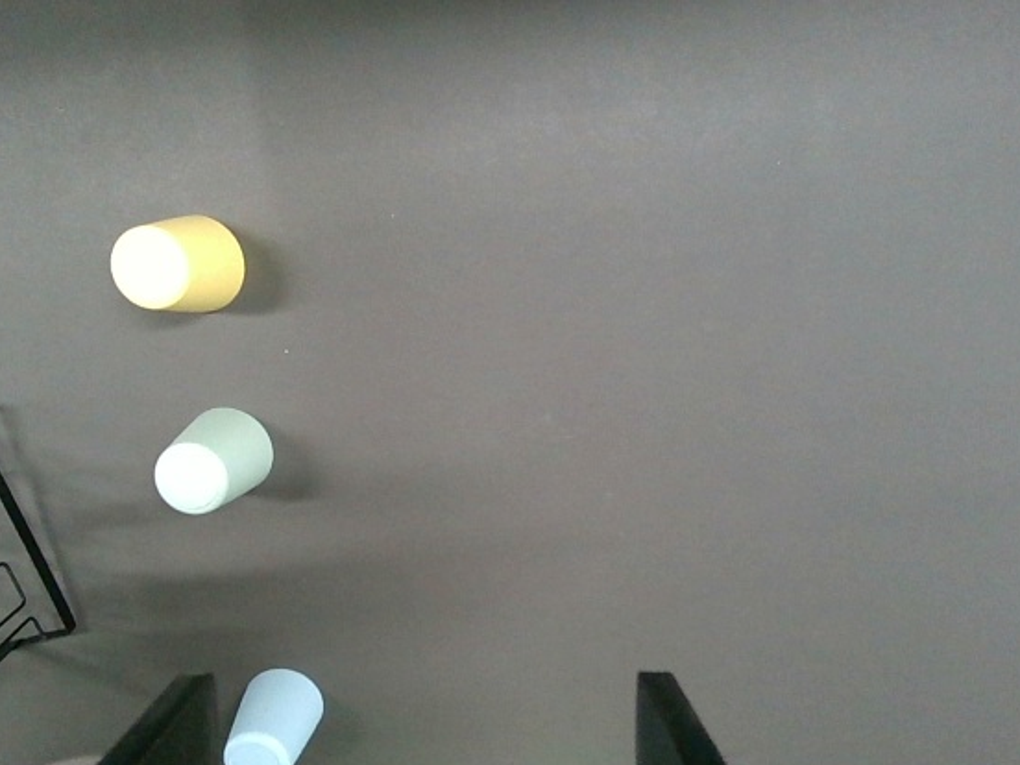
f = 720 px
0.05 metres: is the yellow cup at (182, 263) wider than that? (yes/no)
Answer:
Yes
